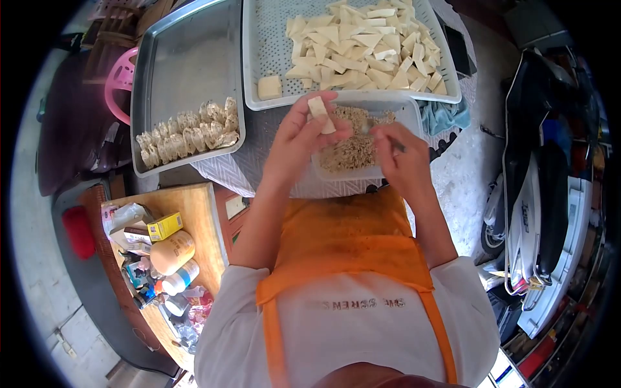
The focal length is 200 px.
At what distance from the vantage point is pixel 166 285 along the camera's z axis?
0.453 meters

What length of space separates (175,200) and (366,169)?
23.58 inches

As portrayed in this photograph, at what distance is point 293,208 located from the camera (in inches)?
17.46

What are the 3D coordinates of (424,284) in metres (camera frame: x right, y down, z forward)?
(0.140, 0.102, 0.210)

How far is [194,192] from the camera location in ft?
1.795

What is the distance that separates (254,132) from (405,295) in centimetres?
38.7

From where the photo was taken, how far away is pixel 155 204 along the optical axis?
0.539 meters

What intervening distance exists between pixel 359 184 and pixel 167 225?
1.813 feet

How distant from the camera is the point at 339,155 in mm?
357

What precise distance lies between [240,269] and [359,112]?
0.366 m

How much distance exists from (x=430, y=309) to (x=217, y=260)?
63.1 centimetres

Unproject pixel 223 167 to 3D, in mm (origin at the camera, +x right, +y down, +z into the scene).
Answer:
(-197, -80, 393)

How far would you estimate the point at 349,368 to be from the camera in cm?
12.8

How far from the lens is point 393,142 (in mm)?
245

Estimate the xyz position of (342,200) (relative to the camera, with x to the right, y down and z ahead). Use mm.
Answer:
(62, -9, 439)

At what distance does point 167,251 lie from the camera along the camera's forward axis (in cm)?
45.1

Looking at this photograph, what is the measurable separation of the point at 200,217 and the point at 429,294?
637mm

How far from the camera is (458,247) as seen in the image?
1268mm
